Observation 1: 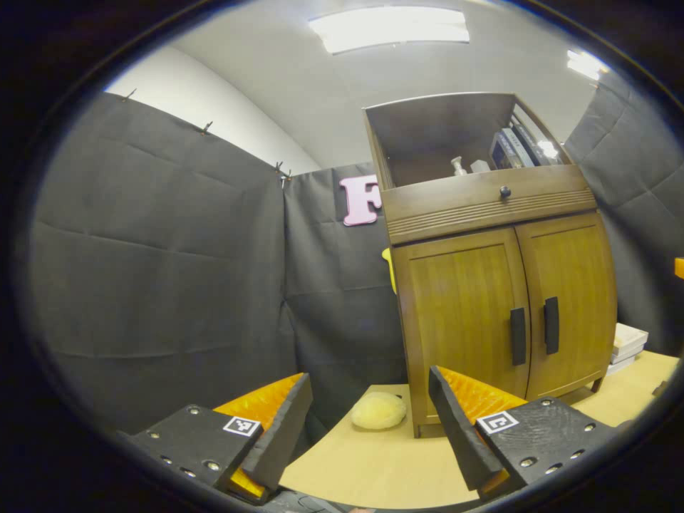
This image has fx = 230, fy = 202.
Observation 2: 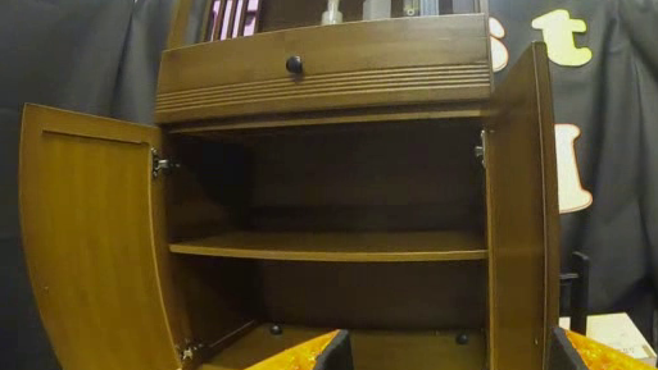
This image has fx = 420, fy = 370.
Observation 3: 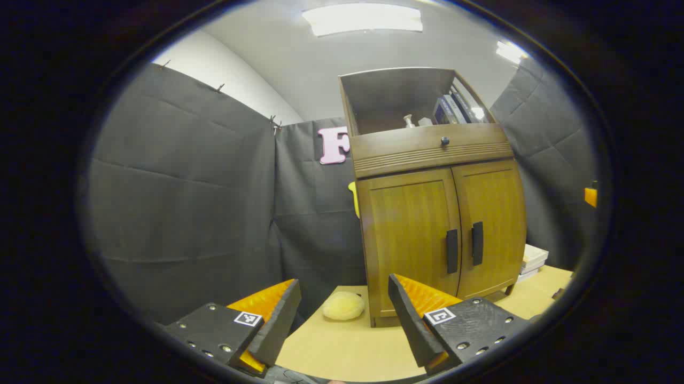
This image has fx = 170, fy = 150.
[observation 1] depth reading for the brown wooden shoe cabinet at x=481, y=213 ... 38 cm
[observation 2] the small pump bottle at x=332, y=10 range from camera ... 83 cm
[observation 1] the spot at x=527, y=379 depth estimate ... 27 cm
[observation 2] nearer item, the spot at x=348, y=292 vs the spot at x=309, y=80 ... the spot at x=309, y=80
